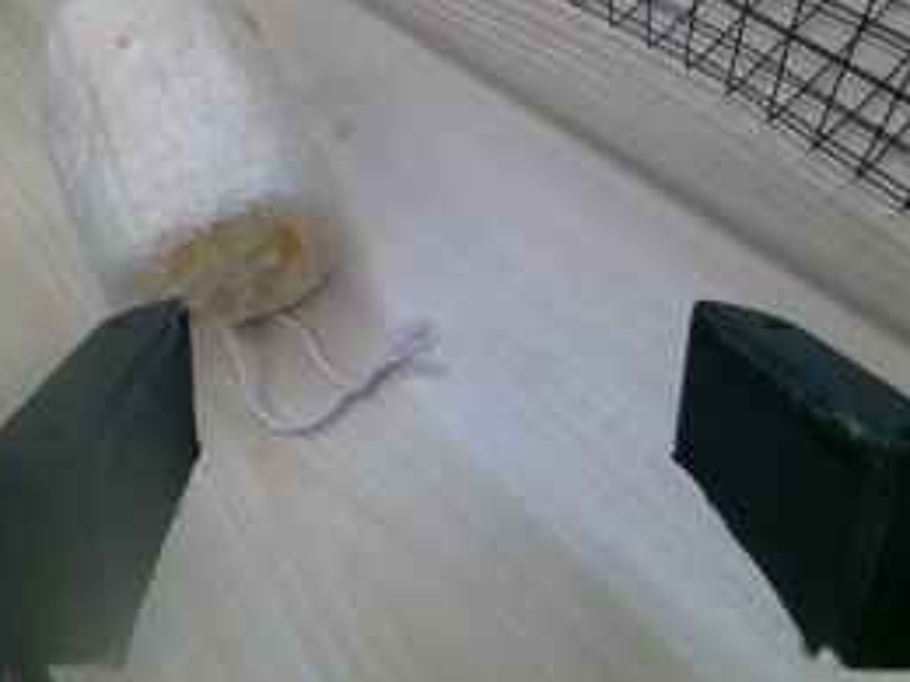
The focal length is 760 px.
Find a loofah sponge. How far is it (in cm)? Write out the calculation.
Location: (187, 148)
Edges: (69, 196), (291, 110)
Size in the image = sqrt((291 - 69)^2 + (196 - 110)^2) = 238 px
Real size: about 5.6 cm
Distance = focal length * real size / size in the image = 760 * 5.6 / 238 = 17.9 cm
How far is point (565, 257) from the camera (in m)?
0.195
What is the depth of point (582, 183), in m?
0.203
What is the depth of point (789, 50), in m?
0.206
